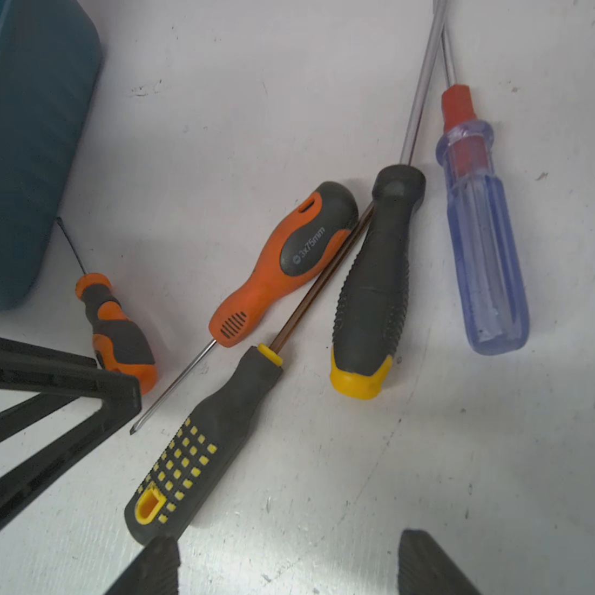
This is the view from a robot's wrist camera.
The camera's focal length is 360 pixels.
Query: If the photo were rotated 180 degrees, which side of the yellow cap at [355, 385] would the yellow-dotted screwdriver at [190, 466] be on, right or left?
1. right
2. left
Result: 1
Query: Turned a quarter turn clockwise, would the short orange screwdriver at [305, 241] sit above the yellow-dotted screwdriver at [190, 466] in the picture?
1. yes
2. no
Result: 2
